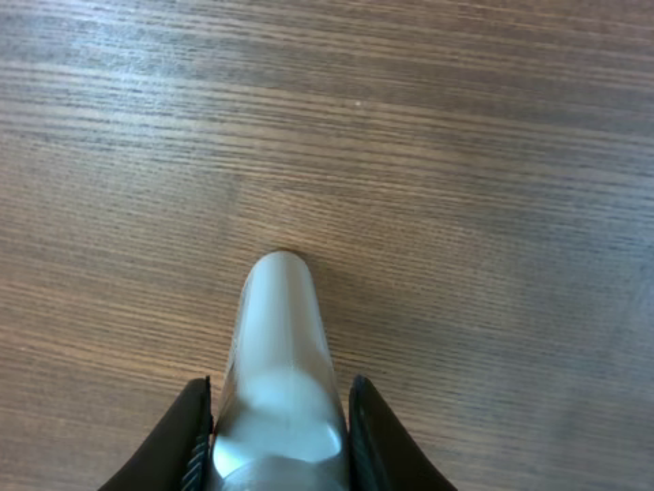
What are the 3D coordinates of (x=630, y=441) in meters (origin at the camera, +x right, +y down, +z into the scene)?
(0.135, 0.087, 0.209)

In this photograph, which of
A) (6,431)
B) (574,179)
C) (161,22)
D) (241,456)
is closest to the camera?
(241,456)

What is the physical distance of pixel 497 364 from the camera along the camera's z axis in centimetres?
19.5

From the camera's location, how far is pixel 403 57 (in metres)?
0.16

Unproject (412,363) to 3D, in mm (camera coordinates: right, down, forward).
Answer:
(36, 51, 194)

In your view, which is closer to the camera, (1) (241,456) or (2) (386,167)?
(1) (241,456)

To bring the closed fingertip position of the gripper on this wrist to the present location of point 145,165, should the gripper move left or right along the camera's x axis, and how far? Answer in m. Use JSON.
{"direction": "left", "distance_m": 0.060}

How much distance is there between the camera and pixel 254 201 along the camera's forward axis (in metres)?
0.17

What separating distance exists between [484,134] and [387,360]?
0.10 meters

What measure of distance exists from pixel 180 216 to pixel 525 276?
0.455 ft

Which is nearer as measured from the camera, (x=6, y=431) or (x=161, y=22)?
(x=161, y=22)

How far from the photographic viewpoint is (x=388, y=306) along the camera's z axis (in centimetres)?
18.5

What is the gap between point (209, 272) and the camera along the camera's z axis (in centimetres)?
17.8

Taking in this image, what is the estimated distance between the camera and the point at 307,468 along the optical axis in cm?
7.7

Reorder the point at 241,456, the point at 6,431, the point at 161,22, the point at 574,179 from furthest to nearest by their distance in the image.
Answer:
the point at 6,431, the point at 574,179, the point at 161,22, the point at 241,456

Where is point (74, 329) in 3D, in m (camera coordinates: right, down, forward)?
(-0.111, 0.037, 0.183)

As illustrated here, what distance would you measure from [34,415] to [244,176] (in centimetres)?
15.4

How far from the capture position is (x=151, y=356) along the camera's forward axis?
188mm

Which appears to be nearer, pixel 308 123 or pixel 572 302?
pixel 308 123

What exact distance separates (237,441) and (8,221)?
0.494 feet

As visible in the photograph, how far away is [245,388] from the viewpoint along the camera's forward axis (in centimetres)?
8.8

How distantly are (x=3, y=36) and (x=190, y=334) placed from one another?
133mm

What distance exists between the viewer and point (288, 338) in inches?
4.14

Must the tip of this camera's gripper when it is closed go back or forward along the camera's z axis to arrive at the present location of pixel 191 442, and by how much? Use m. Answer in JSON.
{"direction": "back", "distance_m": 0.023}

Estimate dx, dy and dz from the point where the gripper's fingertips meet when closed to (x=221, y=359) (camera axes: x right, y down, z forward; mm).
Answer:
(-36, 16, 96)

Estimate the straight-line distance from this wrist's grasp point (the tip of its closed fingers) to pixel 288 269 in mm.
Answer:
71

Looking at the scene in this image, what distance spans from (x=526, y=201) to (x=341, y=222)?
0.07 metres
